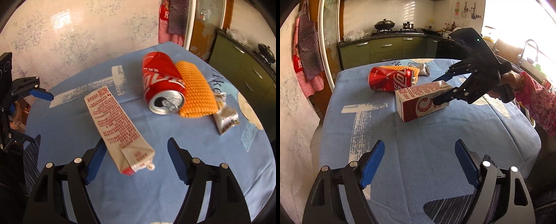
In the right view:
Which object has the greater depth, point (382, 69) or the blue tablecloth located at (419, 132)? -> Point (382, 69)
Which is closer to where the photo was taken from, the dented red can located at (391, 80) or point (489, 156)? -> Point (489, 156)
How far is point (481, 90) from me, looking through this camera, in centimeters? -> 15.0 centimeters
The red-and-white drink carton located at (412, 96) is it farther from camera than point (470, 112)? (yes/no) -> No
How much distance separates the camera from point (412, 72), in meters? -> 0.248 meters
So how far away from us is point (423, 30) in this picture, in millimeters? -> 1451 millimeters
